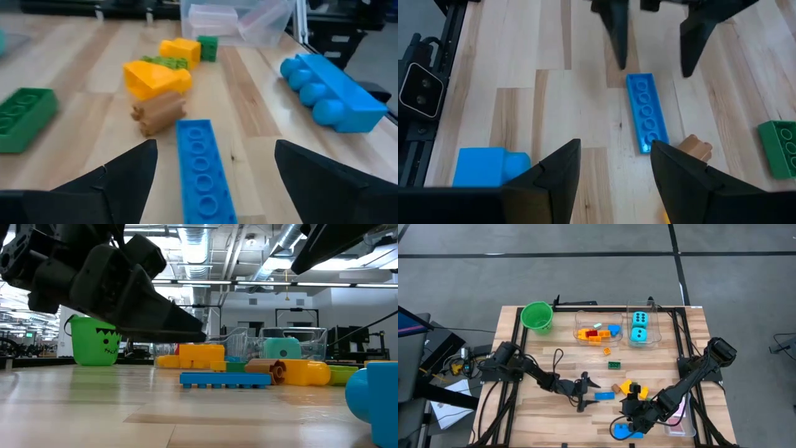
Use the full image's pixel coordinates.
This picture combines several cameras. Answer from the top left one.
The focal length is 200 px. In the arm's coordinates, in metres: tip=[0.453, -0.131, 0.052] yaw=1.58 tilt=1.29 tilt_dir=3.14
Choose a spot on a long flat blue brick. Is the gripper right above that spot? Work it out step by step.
Long flat blue brick: at (203, 171)
Where the gripper would land: (211, 195)
Offset right in the image ≈ -0.006 m
Offset up in the image ≈ 0.019 m
Image right, in the arm's axes = (cos(yaw), sin(yaw)) = (cos(1.58), sin(1.58)) = (-0.009, 1.000)
Image up, in the arm's axes = (-sin(yaw), cos(yaw)) = (-1.000, -0.009)
Move = offset right × image right + offset up × image up = -0.006 × (-0.009, 1.000) + 0.019 × (-1.000, -0.009) = (-0.019, -0.006) m
New position = tip + move = (0.453, -0.131) + (-0.019, -0.006) = (0.434, -0.137) m
Distance to move = √((-0.019)² + (-0.006)²) = 0.01992 m
Lined up (within 0.02 m)? 0.01992 < 0.02, so yes
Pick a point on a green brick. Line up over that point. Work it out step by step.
Green brick: at (21, 118)
Where the gripper would land: (211, 195)
Offset right in the image ≈ -0.157 m
Offset up in the image ≈ 0.053 m
Image right, in the arm's axes = (cos(yaw), sin(yaw)) = (cos(1.58), sin(1.58)) = (-0.009, 1.000)
Image up, in the arm's axes = (-sin(yaw), cos(yaw)) = (-1.000, -0.009)
Move = offset right × image right + offset up × image up = -0.157 × (-0.009, 1.000) + 0.053 × (-1.000, -0.009) = (-0.052, -0.157) m
New position = tip + move = (0.453, -0.131) + (-0.052, -0.157) = (0.401, -0.288) m
Distance to move = √((-0.052)² + (-0.157)²) = 0.165 m
Already lined up (within 0.02 m)? 0.165 ≥ 0.02, so no
